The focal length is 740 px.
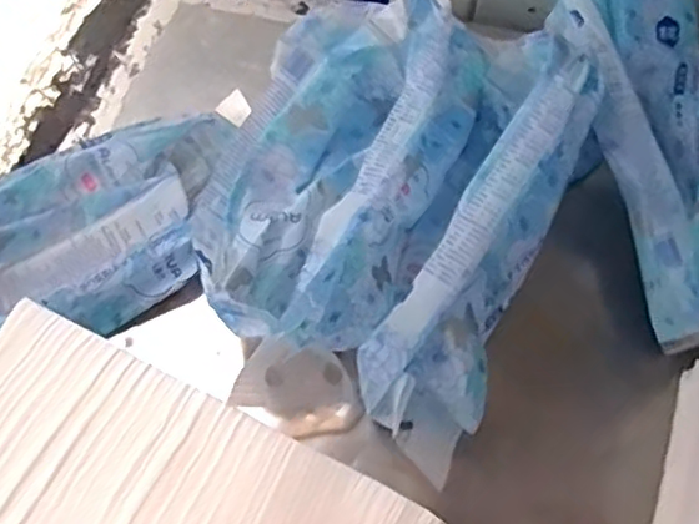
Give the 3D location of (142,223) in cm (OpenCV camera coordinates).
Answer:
(-19.3, -3.6, 69.6)

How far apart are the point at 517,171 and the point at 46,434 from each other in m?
0.401

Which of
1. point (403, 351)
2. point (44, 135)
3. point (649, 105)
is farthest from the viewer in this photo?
point (44, 135)

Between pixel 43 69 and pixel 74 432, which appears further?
pixel 43 69

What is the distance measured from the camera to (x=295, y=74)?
680mm

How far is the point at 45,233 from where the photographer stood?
2.313ft

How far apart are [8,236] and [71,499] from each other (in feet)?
0.892

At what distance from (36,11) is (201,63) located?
0.661 ft

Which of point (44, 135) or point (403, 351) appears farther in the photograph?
point (44, 135)

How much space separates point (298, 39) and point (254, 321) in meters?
0.270

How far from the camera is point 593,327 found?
683mm

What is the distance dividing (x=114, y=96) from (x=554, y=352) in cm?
52.2

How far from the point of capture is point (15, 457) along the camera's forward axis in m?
0.548

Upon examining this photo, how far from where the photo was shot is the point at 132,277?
0.665m

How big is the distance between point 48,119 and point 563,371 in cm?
58.4

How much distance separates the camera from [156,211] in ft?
2.300

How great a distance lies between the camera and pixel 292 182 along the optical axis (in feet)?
2.271

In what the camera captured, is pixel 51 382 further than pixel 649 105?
No

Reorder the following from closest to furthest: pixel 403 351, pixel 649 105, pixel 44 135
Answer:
1. pixel 403 351
2. pixel 649 105
3. pixel 44 135

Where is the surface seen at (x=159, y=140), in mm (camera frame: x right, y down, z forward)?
(-182, -117, 711)

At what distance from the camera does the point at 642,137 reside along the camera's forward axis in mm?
607

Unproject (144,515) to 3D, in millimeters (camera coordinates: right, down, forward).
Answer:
(-146, 181, 531)

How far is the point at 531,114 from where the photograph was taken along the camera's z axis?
55.7 centimetres
